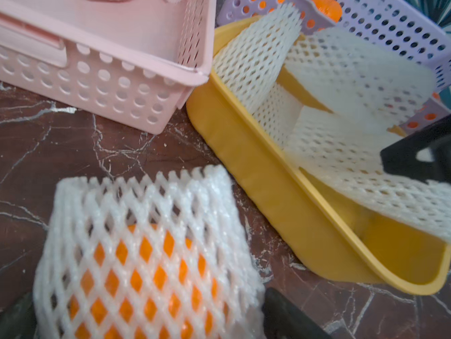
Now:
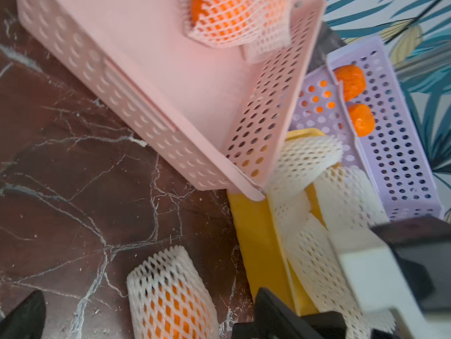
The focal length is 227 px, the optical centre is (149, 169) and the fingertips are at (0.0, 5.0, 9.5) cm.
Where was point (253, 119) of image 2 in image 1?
[187, 35]
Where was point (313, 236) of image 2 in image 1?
[314, 122]
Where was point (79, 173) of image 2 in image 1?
out of view
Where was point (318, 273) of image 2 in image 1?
[339, 159]
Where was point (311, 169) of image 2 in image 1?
[275, 53]
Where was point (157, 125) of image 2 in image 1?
[55, 64]
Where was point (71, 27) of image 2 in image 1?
out of view
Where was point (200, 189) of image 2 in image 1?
[157, 131]
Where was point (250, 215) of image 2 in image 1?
[224, 133]
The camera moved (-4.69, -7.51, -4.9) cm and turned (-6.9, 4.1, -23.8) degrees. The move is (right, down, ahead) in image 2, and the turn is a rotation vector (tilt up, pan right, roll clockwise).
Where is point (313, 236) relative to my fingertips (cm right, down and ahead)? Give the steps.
Match in image 1: (314, 122)
Lens distortion: small, but non-square pixels can throw off triangulation
Estimated depth ≈ 26.1 cm
Right of the camera ≈ 19.0 cm
Down from the camera ≈ 7.2 cm
From the fingertips = (right, down, depth) - fingertips = (19.0, 7.2, 26.1) - (0.0, 5.0, 9.5) = (19.0, 2.2, 16.6) cm
Between the fingers? no
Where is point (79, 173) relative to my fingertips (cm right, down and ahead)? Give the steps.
Match in image 1: out of view, so can't triangulate
Estimated depth ≈ 20.5 cm
Right of the camera = (x - centre x) · depth / focal length = (79 - 149) · 20.5 / 227 = -6.3 cm
Down from the camera = (y - centre y) · depth / focal length = (173 - 169) · 20.5 / 227 = 0.4 cm
From the fingertips = (right, down, depth) - fingertips = (-6.3, 0.4, 20.5) - (0.0, 5.0, 9.5) = (-6.3, -4.6, 11.0) cm
Between the fingers? no
